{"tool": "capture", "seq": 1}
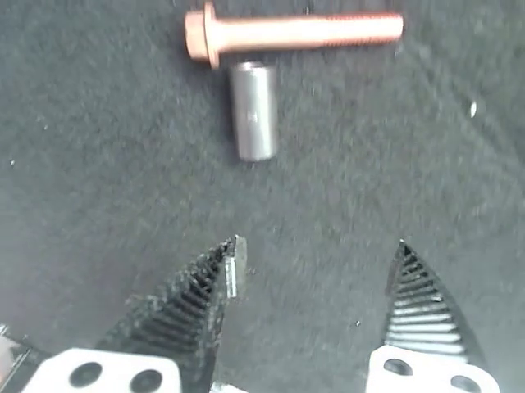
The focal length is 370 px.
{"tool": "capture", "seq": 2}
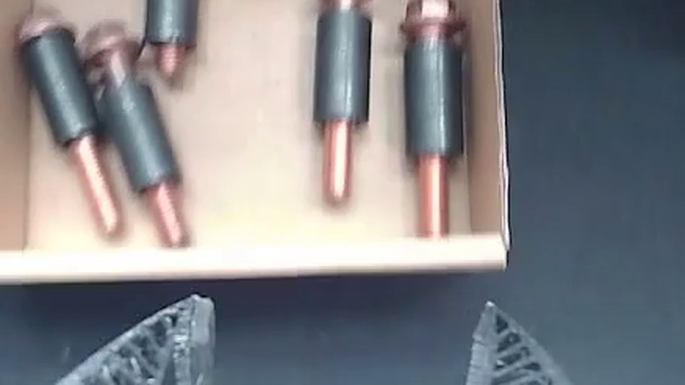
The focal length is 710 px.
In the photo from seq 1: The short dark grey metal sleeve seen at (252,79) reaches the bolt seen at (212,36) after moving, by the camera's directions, 0.014 metres to the left, 0.014 metres up and 0.005 metres back.
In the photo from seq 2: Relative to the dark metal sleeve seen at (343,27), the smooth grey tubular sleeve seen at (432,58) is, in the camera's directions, 0.029 metres to the right, 0.011 metres down and 0.003 metres back.
